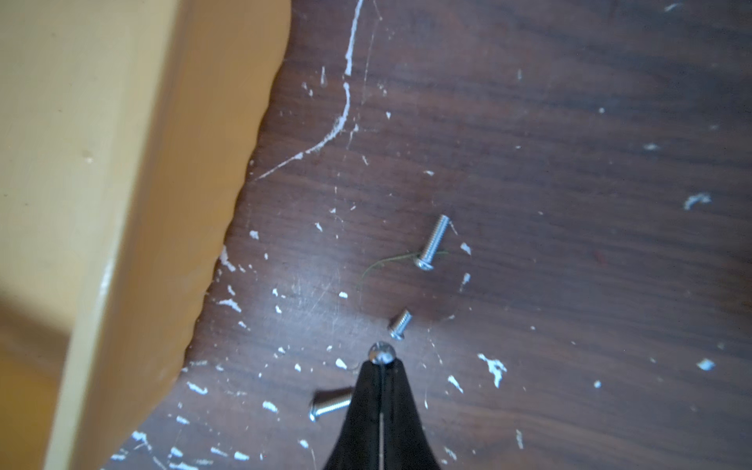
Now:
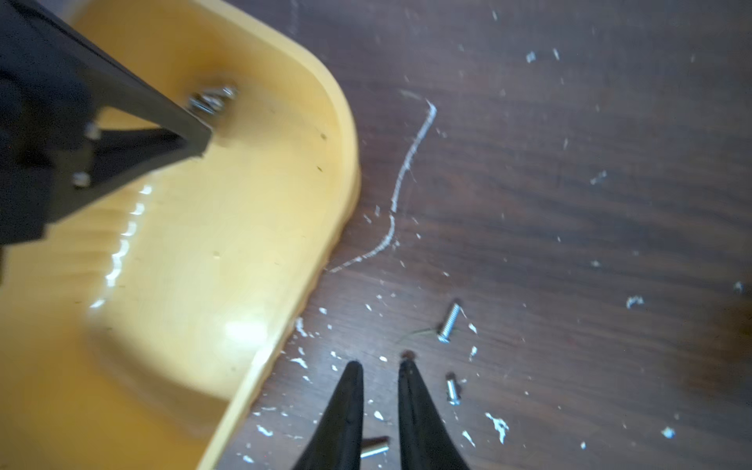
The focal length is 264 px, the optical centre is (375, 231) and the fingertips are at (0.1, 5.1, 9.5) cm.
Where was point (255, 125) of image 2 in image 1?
out of view
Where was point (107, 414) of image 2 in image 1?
out of view
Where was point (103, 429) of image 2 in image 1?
out of view
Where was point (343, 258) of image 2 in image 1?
[276, 156]
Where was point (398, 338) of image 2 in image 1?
[362, 268]
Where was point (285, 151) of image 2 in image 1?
out of view
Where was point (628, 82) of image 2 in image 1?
out of view
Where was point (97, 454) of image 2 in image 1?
out of view
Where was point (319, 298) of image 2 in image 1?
[247, 217]
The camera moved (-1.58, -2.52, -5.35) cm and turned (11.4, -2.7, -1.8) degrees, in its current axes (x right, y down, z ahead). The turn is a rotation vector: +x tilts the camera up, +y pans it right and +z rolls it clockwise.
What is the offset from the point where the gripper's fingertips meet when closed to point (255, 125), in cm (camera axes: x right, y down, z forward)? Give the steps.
In image 1: out of view, so can't triangulate
Depth by eye ≈ 18.1 cm
Right of the camera ≈ -8.2 cm
Down from the camera ≈ -6.8 cm
From the fingertips = (right, down, depth) - fingertips = (-8.2, -6.8, 18.1) - (0.1, 5.1, 9.5) = (-8.3, -11.9, 8.6) cm
Would the fingertips close on that exact spot? no
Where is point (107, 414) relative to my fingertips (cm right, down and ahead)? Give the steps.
In image 1: out of view, so can't triangulate
Depth by eye ≈ 17.6 cm
Right of the camera ≈ -17.9 cm
Down from the camera ≈ 11.5 cm
From the fingertips = (right, down, depth) - fingertips = (-17.9, 11.5, 17.6) - (0.1, 5.1, 9.5) = (-18.0, 6.4, 8.1) cm
Would the fingertips close on that exact spot? no
